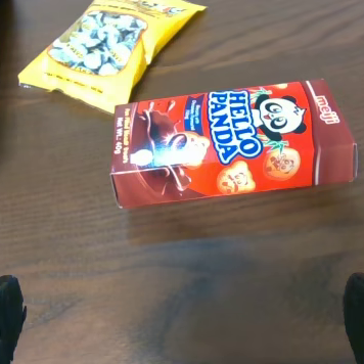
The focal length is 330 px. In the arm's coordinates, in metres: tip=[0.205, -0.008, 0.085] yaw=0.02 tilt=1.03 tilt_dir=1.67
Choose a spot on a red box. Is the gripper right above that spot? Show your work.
Red box: pixel (232, 144)
Spot straight below the gripper: (201, 347)
Gap right in the picture ≈ 0.024 m
Gap up in the picture ≈ 0.099 m
Picture right, in the arm's axes = (cos(yaw), sin(yaw)) = (cos(0.02), sin(0.02)) = (1.000, 0.020)
Picture up, in the arm's axes = (-sin(yaw), cos(yaw)) = (-0.020, 1.000)
Move = gap right * picture right + gap up * picture up = 0.024 * (1.000, 0.020) + 0.099 * (-0.020, 1.000) = (0.022, 0.099) m
Goal = tip + move = (0.205, -0.008) + (0.022, 0.099) = (0.227, 0.091) m
Distance to move = sqrt(0.022^2 + 0.099^2) = 0.101 m
Lined up (within 0.02 m)? 0.101 >= 0.02, so no
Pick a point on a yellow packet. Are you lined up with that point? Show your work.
Yellow packet: pixel (110, 42)
Spot straight below the gripper: (201, 347)
Gap right in the picture ≈ -0.070 m
Gap up in the picture ≈ 0.237 m
Picture right, in the arm's axes = (cos(yaw), sin(yaw)) = (cos(0.02), sin(0.02)) = (1.000, 0.020)
Picture up, in the arm's axes = (-sin(yaw), cos(yaw)) = (-0.020, 1.000)
Move = gap right * picture right + gap up * picture up = -0.070 * (1.000, 0.020) + 0.237 * (-0.020, 1.000) = (-0.075, 0.236) m
Goal = tip + move = (0.205, -0.008) + (-0.075, 0.236) = (0.130, 0.228) m
Distance to move = sqrt((-0.075)^2 + 0.236^2) = 0.248 m
Lined up (within 0.02 m)? 0.248 >= 0.02, so no
